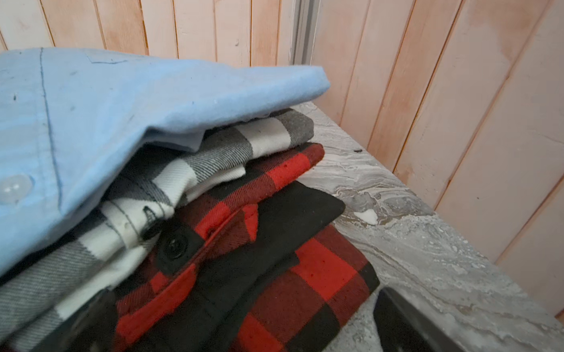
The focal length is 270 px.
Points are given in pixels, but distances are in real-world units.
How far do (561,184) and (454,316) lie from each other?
0.138 meters

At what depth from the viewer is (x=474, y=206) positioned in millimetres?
310

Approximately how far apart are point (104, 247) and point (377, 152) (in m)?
0.375

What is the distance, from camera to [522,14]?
0.240 metres

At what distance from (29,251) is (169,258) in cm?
5.8

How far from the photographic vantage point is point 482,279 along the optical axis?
24.0 centimetres

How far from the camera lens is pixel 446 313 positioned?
0.703ft

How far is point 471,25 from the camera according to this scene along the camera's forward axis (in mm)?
273

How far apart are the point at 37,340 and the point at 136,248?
4.6cm

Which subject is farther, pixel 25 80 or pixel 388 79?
pixel 388 79

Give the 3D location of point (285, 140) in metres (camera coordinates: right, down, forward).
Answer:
(0.001, -0.023, 0.182)

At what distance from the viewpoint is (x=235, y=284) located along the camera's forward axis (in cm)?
13.9

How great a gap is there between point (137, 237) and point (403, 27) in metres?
0.359

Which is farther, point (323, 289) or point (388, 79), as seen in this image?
point (388, 79)

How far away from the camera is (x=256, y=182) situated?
0.168m

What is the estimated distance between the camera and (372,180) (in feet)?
1.048

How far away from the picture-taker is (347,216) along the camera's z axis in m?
0.273

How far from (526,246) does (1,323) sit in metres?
0.368

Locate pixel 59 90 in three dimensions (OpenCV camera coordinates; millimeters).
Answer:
(-134, -48, 143)

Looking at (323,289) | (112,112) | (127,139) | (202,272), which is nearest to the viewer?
(127,139)

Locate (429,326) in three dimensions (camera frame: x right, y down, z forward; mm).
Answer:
(41, 39, 86)

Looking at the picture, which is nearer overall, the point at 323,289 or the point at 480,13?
the point at 323,289

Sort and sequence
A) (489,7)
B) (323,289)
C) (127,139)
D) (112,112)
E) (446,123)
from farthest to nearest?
(446,123) > (489,7) > (323,289) > (112,112) > (127,139)
